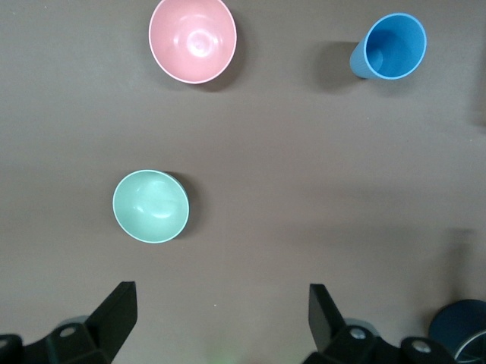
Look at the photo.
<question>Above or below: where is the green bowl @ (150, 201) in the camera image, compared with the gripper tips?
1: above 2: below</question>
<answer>1: above</answer>
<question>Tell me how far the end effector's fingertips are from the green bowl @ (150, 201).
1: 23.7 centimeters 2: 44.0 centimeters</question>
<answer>2: 44.0 centimeters</answer>
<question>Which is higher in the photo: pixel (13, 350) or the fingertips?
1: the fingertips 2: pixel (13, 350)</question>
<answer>1: the fingertips</answer>
